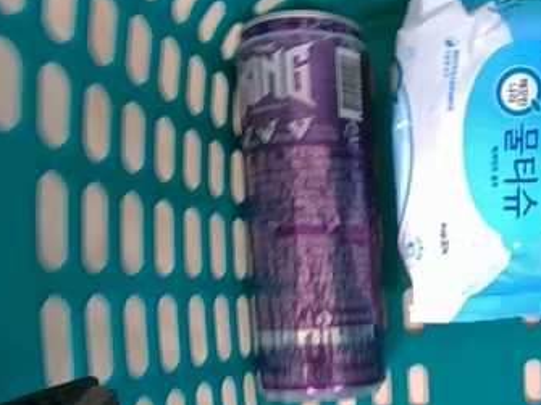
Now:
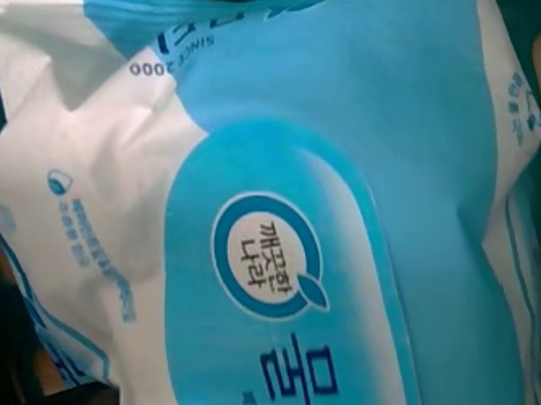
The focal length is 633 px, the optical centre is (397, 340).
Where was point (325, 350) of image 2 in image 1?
[535, 130]
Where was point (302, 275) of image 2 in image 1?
[533, 99]
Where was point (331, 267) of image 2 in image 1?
out of view
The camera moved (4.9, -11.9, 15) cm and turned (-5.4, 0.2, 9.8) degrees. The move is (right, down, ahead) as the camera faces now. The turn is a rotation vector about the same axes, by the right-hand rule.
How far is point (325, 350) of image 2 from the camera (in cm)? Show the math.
In image 1: (535, 130)
Lens distortion: small
Without the rotation = (535, 130) rotated by (5.4, -0.2, -9.8) degrees = (494, 40)
Disparity in y = 40 - 350 = -310 px
Pixels from centre = 40 - 340 = -300 px
Depth = (focal length * move down - pixels from centre * move ahead) / disparity = (633 * (-11.9) - (-300) * 15) / (-310) = (-7532.7 - (-4500)) / (-310) = -3032.7 / (-310) = 9.8 cm
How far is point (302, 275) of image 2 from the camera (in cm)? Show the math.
In image 1: (533, 99)
Lens distortion: small
Without the rotation = (533, 99) rotated by (5.4, -0.2, -9.8) degrees = (487, 8)
Disparity in y = 8 - 275 = -267 px
Pixels from centre = 8 - 340 = -332 px
Depth = (focal length * move down - pixels from centre * move ahead) / disparity = (633 * (-11.9) - (-332) * 15) / (-267) = (-7532.7 - (-4980)) / (-267) = -2552.7 / (-267) = 9.6 cm
